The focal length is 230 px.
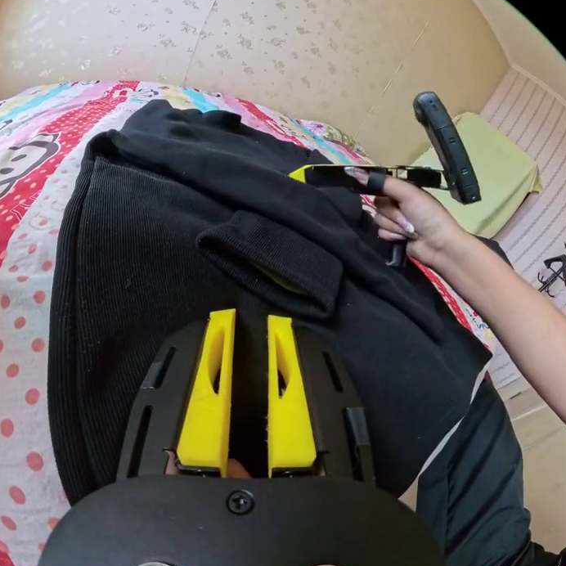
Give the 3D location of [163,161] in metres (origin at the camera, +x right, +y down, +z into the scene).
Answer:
(-0.115, -0.129, 0.201)

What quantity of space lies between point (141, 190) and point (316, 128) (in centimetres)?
142.1

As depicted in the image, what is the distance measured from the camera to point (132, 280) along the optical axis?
109 mm

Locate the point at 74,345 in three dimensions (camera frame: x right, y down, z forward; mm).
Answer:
(-88, 23, 70)

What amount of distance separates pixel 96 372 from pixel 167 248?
8.9cm

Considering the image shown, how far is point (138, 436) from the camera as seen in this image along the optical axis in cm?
5.3

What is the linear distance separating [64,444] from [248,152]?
17.54 inches

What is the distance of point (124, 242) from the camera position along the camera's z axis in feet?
0.400

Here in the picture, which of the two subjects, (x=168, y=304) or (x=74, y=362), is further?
(x=168, y=304)

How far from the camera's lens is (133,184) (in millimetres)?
171

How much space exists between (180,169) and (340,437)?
24.6 centimetres

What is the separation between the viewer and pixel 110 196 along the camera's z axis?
0.472 ft

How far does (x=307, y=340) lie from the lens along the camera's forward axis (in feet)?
0.352

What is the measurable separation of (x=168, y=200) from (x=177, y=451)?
0.611ft

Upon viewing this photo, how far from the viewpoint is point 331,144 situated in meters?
1.191

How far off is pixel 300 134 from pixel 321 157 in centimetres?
63.1

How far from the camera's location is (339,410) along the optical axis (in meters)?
0.073

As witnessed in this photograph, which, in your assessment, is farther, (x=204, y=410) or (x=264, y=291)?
(x=264, y=291)

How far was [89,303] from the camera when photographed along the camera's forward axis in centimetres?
8.6

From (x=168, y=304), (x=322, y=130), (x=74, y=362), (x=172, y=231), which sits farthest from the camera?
(x=322, y=130)

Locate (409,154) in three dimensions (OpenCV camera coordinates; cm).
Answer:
(117.9, -120.5, 183.7)

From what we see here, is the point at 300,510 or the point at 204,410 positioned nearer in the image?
the point at 300,510

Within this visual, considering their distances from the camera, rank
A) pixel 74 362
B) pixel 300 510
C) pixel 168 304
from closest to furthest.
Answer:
pixel 300 510
pixel 74 362
pixel 168 304
